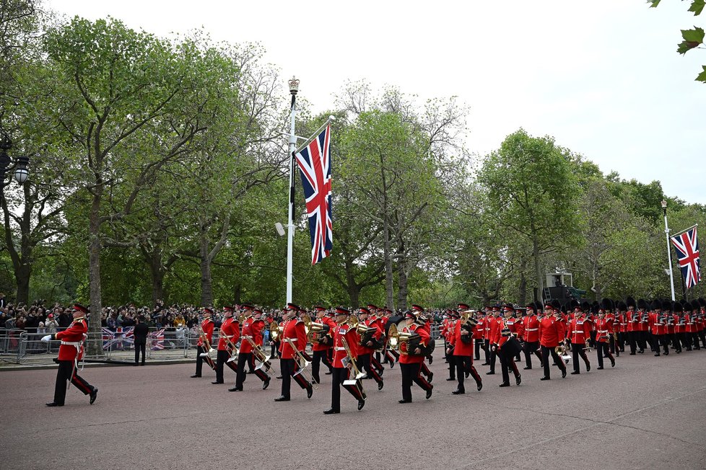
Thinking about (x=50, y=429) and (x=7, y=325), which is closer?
(x=50, y=429)

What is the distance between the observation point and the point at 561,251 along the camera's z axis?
40656 millimetres

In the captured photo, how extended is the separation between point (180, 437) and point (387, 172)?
83.3 feet

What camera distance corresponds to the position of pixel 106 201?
96.5 ft

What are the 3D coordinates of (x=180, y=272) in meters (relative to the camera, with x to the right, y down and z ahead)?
(-12.34, 2.70, 40.16)

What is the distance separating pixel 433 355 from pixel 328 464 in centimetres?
1998

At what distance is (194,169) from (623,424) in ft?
66.2

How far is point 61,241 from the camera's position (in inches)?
1298

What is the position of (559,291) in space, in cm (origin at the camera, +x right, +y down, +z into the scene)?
(1226, 337, 3347)

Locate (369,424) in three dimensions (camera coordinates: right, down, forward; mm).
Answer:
(254, 2963, 8797)

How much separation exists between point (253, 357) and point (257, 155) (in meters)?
20.4

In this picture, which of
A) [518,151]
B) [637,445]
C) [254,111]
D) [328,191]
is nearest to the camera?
[637,445]

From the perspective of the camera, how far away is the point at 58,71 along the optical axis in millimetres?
20453

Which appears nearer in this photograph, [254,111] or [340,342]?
[340,342]

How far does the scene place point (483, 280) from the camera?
43.1m

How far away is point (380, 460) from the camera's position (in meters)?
6.55

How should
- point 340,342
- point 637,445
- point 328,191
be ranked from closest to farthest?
point 637,445
point 340,342
point 328,191

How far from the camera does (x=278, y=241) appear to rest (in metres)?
36.9

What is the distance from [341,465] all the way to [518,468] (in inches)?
76.9

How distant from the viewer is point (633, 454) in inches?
266

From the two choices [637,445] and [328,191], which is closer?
[637,445]

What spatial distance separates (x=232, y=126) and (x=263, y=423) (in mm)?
18847

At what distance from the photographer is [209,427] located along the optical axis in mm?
8648
